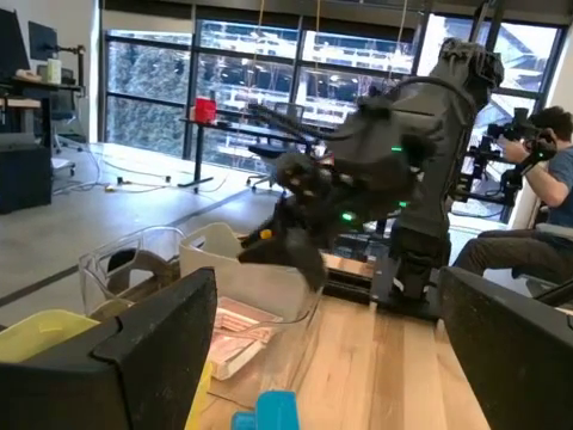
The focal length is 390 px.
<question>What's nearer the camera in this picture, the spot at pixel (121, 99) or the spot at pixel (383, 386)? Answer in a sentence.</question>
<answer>The spot at pixel (383, 386) is closer.</answer>
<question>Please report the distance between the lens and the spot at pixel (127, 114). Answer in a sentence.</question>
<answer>The depth is 16.9 ft.</answer>
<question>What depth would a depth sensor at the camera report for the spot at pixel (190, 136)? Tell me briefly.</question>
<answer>Depth: 16.2 ft.</answer>
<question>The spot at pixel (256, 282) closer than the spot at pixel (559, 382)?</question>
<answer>no</answer>
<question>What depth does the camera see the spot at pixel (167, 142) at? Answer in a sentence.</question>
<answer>The camera is 16.6 ft from the spot at pixel (167, 142).</answer>
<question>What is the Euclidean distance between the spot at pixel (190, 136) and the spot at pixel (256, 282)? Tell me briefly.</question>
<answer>About 15.3 ft.</answer>
